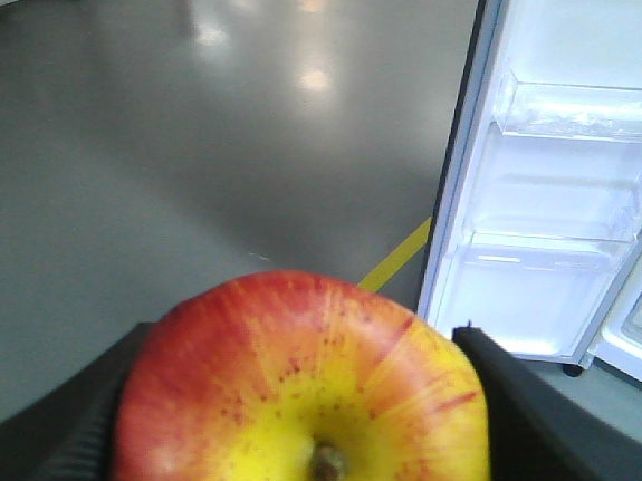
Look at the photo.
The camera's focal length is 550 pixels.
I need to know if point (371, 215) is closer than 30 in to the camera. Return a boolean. False
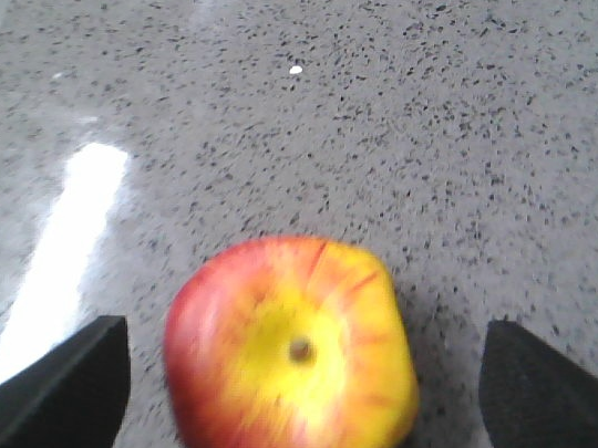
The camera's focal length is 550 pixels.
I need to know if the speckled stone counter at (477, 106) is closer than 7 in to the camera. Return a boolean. False
